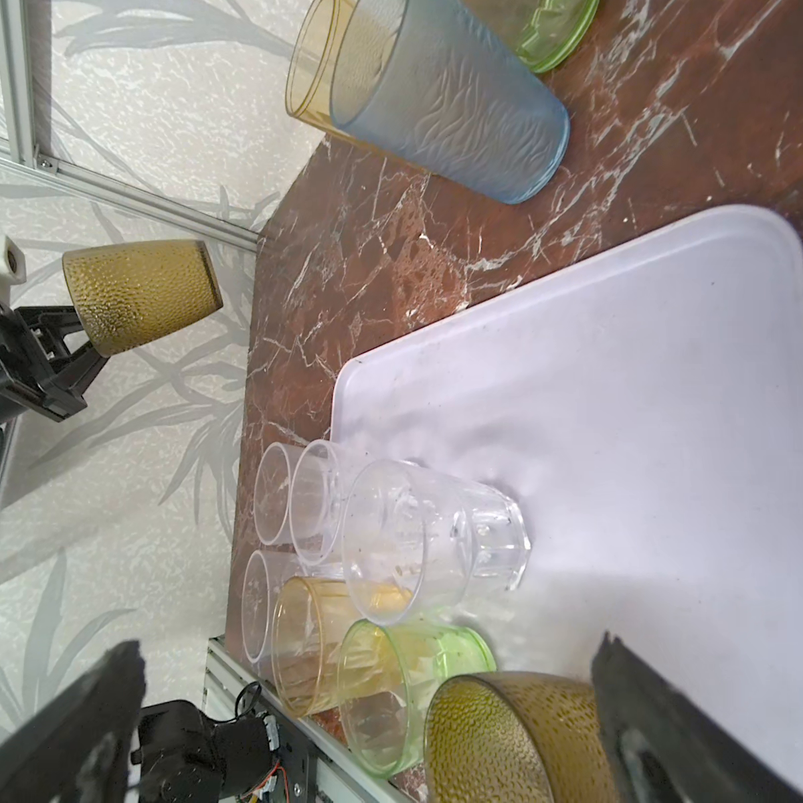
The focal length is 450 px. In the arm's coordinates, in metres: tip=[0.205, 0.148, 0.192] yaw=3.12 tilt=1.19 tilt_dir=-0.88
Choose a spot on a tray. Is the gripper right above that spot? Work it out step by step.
Tray: at (618, 391)
Where the gripper would land: (737, 610)
Offset right in the picture ≈ -0.031 m
Offset up in the picture ≈ 0.098 m
Picture right, in the arm's axes = (cos(yaw), sin(yaw)) = (cos(3.12), sin(3.12)) = (-1.000, 0.022)
Picture up, in the arm's axes = (-sin(yaw), cos(yaw)) = (-0.022, -1.000)
Move = offset right · picture right + offset up · picture up = -0.031 · (-1.000, 0.022) + 0.098 · (-0.022, -1.000) = (0.029, -0.099) m
New position = tip + move = (0.205, 0.148) + (0.029, -0.099) = (0.234, 0.049) m
Length of the move = √(0.029² + (-0.099)²) = 0.103 m
Lined up (within 0.02 m)? 0.103 ≥ 0.02, so no
